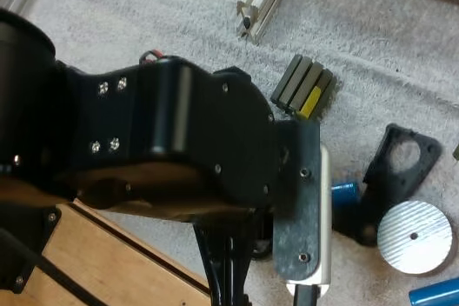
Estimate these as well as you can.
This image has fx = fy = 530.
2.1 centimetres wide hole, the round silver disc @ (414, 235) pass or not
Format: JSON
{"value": false}
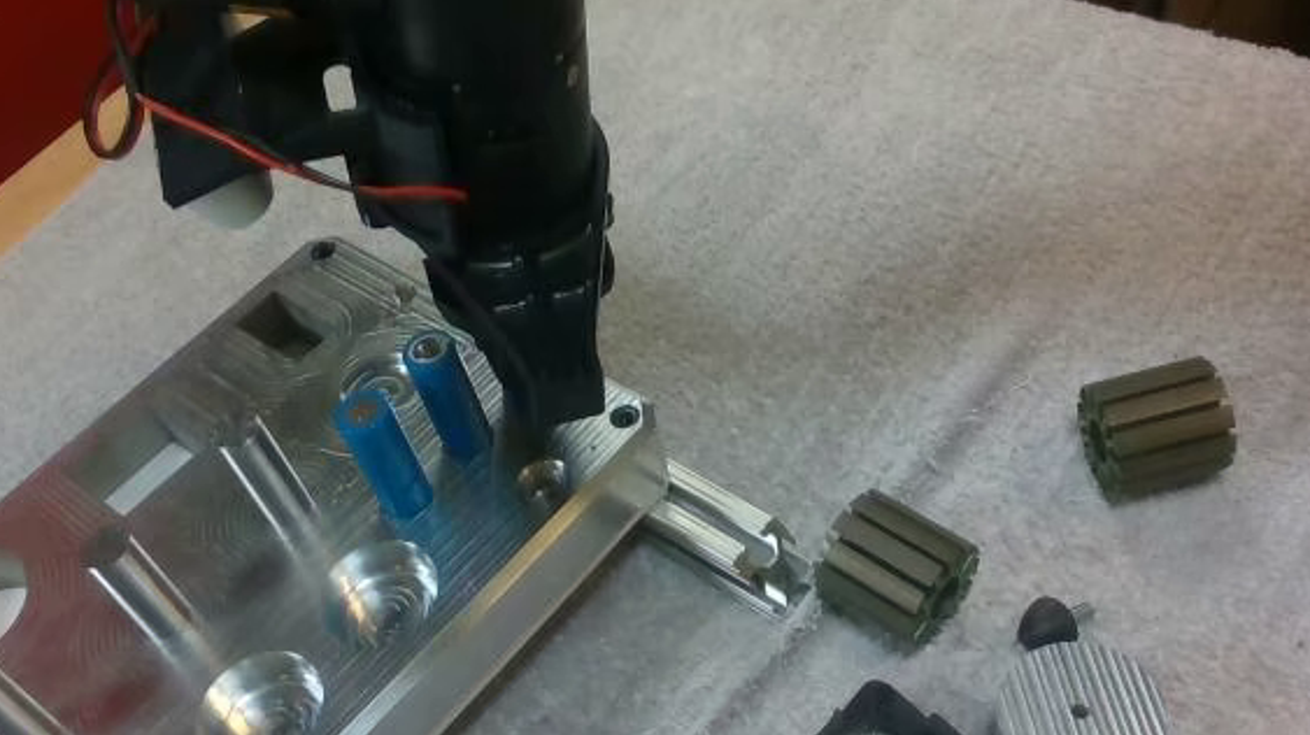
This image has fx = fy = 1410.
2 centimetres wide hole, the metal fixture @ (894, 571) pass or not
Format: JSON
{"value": false}
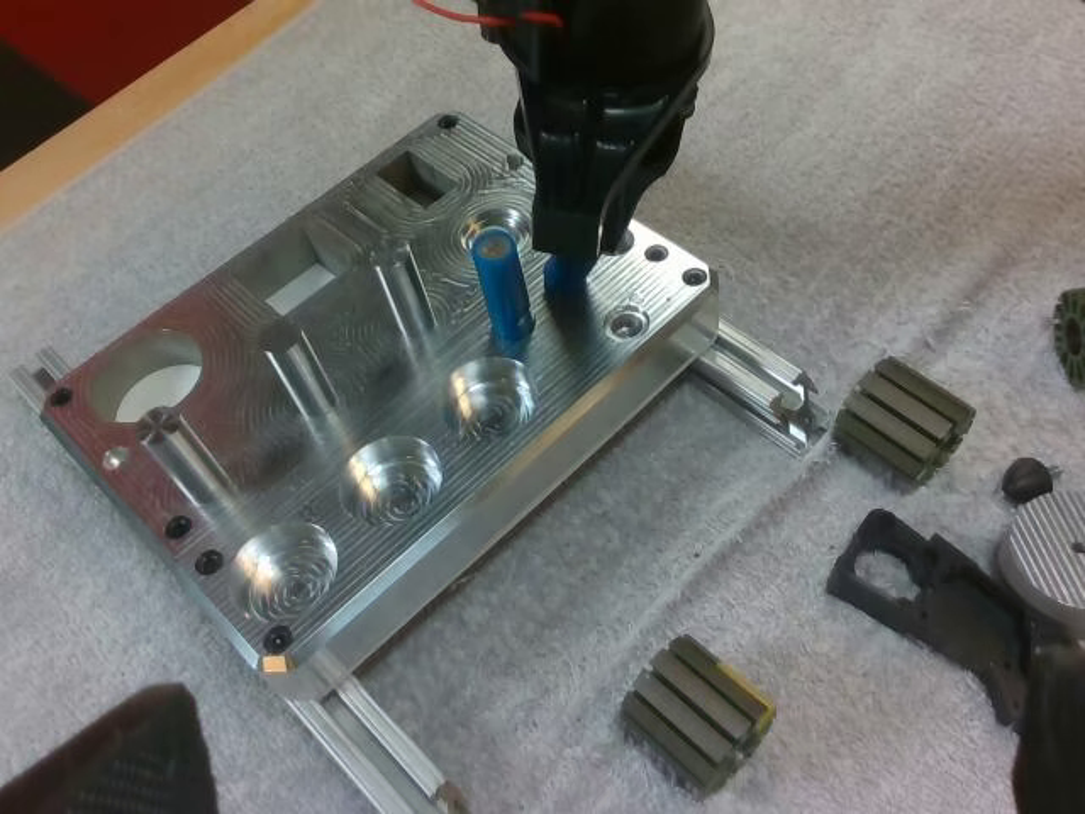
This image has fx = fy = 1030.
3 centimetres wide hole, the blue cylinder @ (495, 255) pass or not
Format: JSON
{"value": true}
